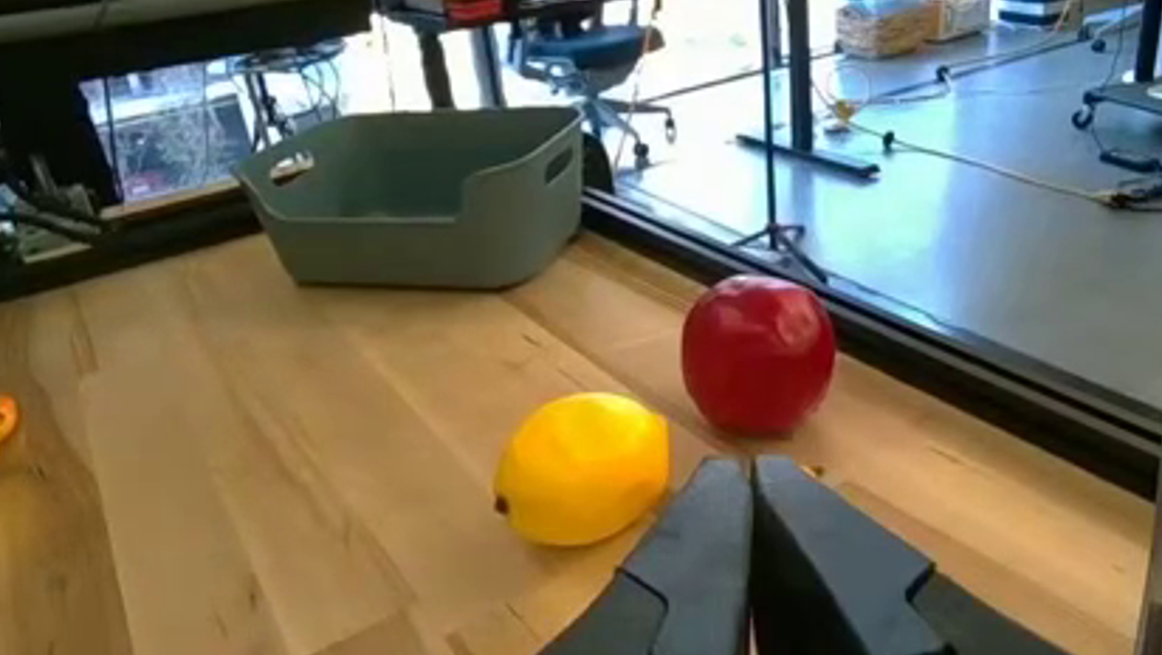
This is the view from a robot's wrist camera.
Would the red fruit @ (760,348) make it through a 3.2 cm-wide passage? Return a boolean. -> false
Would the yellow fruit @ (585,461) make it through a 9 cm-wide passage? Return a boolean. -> true
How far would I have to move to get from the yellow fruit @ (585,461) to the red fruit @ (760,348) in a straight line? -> 9.1 cm
